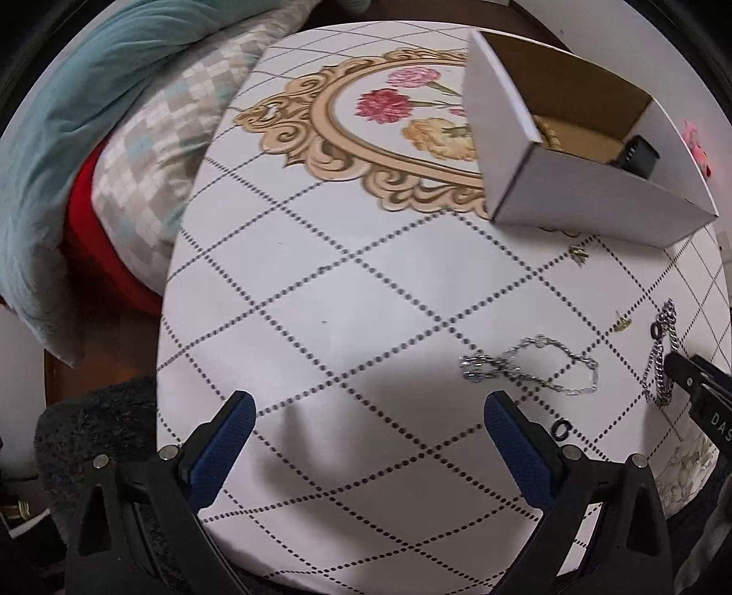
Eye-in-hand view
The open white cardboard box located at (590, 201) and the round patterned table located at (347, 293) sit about 5.7 inches from each other.
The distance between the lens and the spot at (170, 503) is 1.7 inches.
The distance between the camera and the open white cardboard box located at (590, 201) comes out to 4.2 inches.
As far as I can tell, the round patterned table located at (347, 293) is 6.0 inches from the camera.
